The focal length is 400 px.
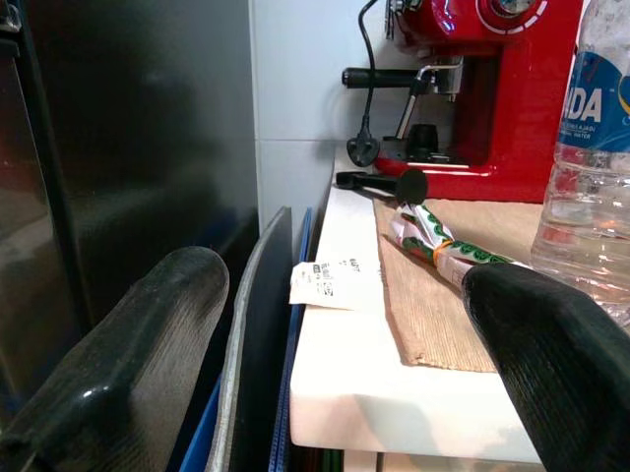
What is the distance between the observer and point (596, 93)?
193 mm

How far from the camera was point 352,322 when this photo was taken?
9.26 inches

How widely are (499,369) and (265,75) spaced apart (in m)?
0.710

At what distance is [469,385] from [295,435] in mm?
85

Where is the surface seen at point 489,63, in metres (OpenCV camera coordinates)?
(0.218, -0.221, 0.503)

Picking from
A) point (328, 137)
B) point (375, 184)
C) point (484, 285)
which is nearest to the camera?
point (484, 285)

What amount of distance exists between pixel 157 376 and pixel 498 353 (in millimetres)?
69

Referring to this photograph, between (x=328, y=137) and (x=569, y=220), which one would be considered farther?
(x=328, y=137)

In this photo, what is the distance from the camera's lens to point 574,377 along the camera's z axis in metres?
0.064

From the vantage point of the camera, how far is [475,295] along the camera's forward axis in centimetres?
9.8

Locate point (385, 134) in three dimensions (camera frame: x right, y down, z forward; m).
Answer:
(0.118, -0.181, 0.697)

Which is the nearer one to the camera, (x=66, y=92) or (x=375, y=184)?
(x=66, y=92)

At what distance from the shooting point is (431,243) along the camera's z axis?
0.979ft

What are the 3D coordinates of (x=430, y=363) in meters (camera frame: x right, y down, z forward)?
(0.056, 0.063, 0.200)

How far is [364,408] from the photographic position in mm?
180

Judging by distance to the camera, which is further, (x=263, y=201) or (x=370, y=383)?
(x=263, y=201)

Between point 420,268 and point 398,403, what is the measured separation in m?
0.135

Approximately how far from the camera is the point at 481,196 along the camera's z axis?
50.8cm

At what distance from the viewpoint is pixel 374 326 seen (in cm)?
23.0

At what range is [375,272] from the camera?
0.297 meters

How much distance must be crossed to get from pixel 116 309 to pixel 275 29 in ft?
2.341

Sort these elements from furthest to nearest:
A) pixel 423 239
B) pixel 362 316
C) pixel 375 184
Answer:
pixel 375 184
pixel 423 239
pixel 362 316

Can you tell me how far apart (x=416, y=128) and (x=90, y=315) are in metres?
0.553
